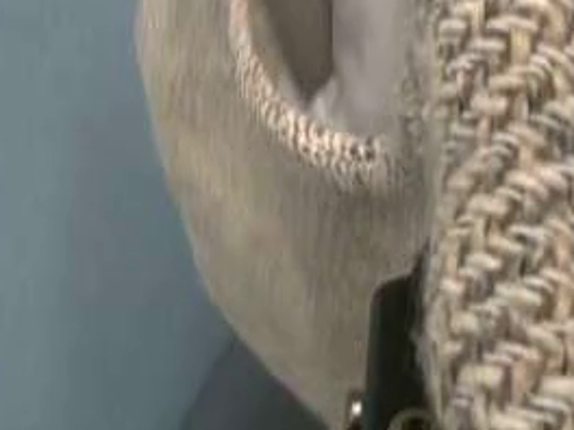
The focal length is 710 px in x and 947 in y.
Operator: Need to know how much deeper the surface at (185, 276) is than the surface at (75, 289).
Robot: approximately 9.9 centimeters
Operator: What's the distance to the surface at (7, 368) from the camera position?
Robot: approximately 56.1 centimeters
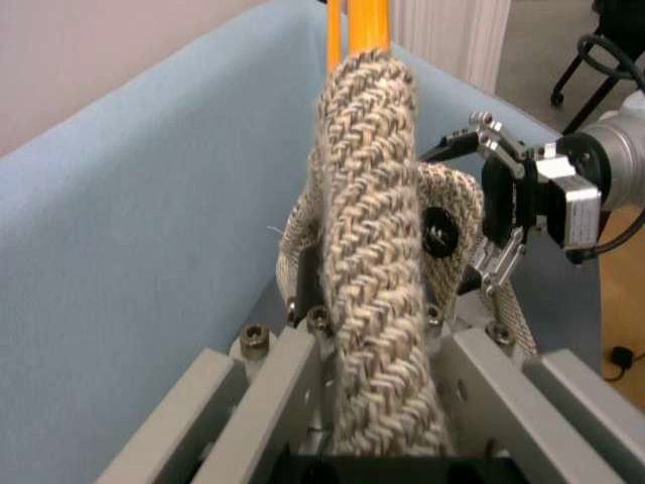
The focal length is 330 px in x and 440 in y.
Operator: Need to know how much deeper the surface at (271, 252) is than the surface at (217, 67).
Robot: approximately 19.0 centimeters
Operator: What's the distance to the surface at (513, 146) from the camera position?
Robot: approximately 32.7 centimeters
